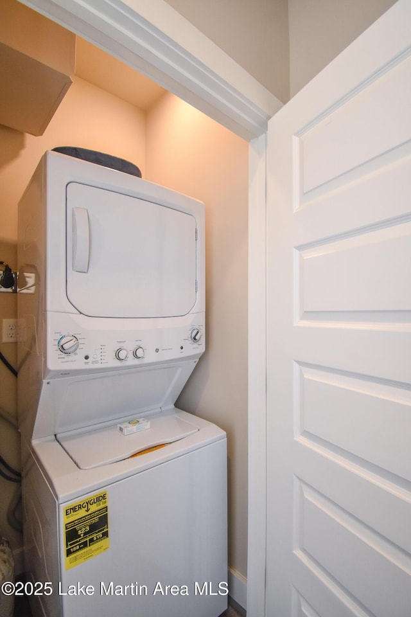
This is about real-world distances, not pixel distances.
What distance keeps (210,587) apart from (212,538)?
235mm

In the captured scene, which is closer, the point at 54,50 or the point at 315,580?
the point at 315,580

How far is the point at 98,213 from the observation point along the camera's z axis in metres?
1.22

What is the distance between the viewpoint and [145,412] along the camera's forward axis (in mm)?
1672

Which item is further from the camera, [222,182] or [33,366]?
[222,182]

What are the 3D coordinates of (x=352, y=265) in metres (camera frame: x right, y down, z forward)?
(0.46, -0.13, 0.89)

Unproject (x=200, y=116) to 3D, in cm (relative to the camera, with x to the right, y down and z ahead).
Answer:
(-4, -125, 184)

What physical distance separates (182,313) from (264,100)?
104 cm

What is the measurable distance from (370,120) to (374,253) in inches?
15.3

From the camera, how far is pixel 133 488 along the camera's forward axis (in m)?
1.12

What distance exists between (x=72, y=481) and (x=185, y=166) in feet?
6.24

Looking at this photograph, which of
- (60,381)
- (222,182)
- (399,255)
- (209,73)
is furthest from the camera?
(222,182)

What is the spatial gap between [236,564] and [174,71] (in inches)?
92.5

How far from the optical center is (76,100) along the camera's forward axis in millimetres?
2023

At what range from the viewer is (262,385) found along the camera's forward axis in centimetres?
130

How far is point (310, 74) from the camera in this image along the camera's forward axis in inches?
51.3

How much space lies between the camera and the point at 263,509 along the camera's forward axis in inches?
51.1

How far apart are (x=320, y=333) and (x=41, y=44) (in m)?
1.73

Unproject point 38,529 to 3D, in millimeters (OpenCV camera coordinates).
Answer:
(-743, 980, 1256)

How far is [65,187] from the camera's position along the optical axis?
3.73ft

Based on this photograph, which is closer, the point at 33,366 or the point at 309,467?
the point at 309,467

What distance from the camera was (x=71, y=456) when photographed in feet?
3.90

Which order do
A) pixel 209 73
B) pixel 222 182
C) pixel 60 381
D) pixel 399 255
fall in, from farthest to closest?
pixel 222 182, pixel 60 381, pixel 209 73, pixel 399 255
